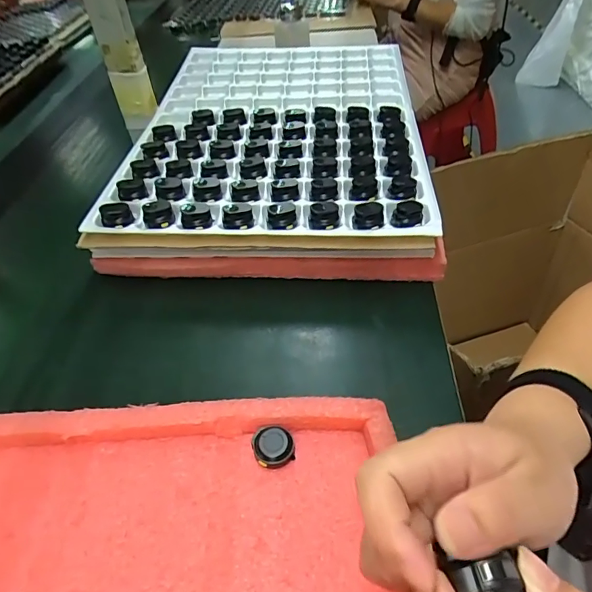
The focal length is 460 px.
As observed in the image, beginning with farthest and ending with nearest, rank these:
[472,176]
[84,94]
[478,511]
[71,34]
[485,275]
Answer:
[71,34] > [485,275] > [84,94] > [472,176] > [478,511]

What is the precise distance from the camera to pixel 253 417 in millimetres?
345

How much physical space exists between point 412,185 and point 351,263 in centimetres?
10.8

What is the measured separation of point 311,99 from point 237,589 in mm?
587

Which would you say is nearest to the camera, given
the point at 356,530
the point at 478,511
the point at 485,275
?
the point at 478,511

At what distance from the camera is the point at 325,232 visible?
44.2 centimetres

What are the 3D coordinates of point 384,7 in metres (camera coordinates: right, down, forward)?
(0.239, -0.783, 1.247)

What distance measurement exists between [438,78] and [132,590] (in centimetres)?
131.2

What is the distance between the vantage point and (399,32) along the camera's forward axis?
133.8 centimetres

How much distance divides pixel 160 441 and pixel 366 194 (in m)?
0.307

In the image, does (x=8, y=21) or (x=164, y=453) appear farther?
(x=8, y=21)

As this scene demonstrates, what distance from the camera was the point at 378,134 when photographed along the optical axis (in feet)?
1.890

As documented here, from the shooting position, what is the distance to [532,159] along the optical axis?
0.848 meters

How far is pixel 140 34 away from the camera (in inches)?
63.76

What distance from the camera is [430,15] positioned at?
1.157m

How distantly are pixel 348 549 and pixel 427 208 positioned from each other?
0.313 meters

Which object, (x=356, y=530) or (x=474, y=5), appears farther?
(x=474, y=5)

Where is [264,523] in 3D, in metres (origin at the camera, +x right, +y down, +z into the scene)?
(-0.021, 0.152, 0.307)

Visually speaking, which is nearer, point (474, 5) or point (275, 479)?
point (275, 479)

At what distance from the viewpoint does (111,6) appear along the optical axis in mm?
564

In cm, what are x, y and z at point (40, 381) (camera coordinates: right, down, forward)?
(-23.3, 7.8, 42.1)

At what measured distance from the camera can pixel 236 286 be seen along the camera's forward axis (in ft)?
1.637

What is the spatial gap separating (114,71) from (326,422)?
54.4cm
